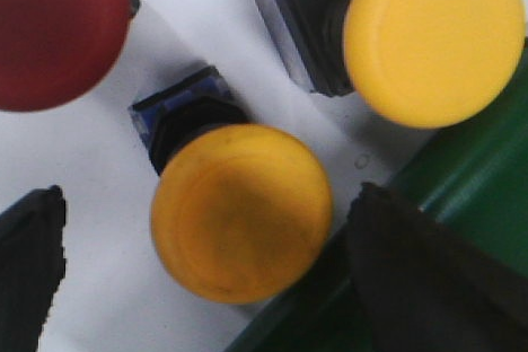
Q1. Could you tell me the width of the darker yellow mushroom-head button? (in centimeters) A rough figure will do. Reply in plain English.
A1. The physical width of the darker yellow mushroom-head button comes out to 4 centimetres.

